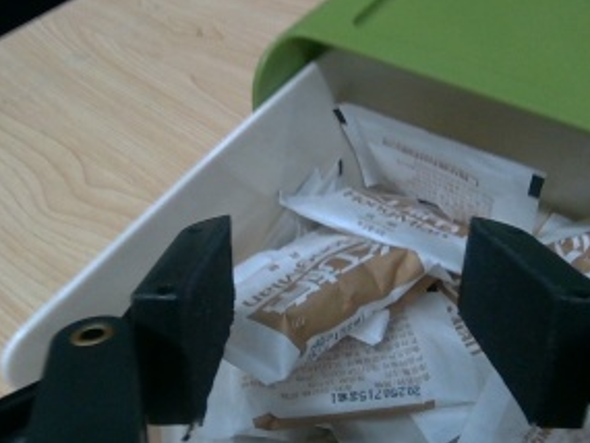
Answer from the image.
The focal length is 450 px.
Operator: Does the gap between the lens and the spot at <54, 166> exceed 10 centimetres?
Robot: yes
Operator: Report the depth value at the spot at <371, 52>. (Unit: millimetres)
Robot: 114 millimetres
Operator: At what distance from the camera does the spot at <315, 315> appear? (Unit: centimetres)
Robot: 10.0 centimetres
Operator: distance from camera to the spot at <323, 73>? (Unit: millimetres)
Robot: 134 millimetres
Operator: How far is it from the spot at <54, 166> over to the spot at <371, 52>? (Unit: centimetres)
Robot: 23.7 centimetres
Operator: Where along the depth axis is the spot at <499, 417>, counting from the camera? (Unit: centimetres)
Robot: 9.4 centimetres
